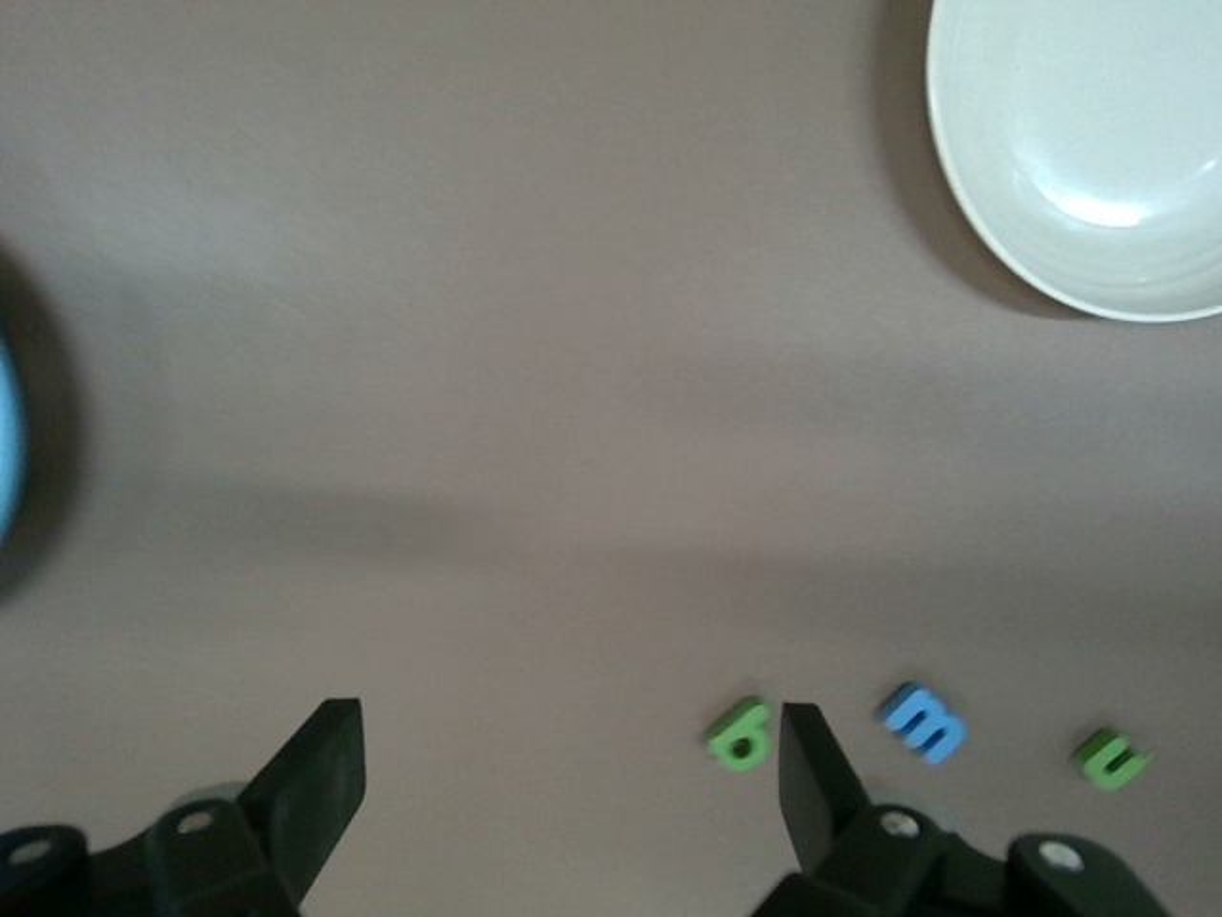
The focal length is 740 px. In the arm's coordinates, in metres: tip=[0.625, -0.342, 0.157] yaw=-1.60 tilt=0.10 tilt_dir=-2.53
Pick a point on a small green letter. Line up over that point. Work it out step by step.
Small green letter: pixel (736, 740)
Going straight down, the gripper lands at: (571, 550)
Gap right in the picture ≈ 0.073 m
Gap up in the picture ≈ -0.094 m
Picture right, in the arm's axes = (cos(yaw), sin(yaw)) = (cos(-1.60), sin(-1.60)) = (-0.029, -1.000)
Picture up, in the arm's axes = (-sin(yaw), cos(yaw)) = (1.000, -0.029)
Move = gap right × picture right + gap up × picture up = 0.073 × (-0.029, -1.000) + (-0.094) × (1.000, -0.029) = (-0.096, -0.070) m
Target = tip + move = (0.625, -0.342) + (-0.096, -0.070) = (0.529, -0.412) m
Distance to move = √((-0.096)² + (-0.070)²) = 0.119 m
Lined up before moving (within 0.02 m)? 0.119 ≥ 0.02, so no
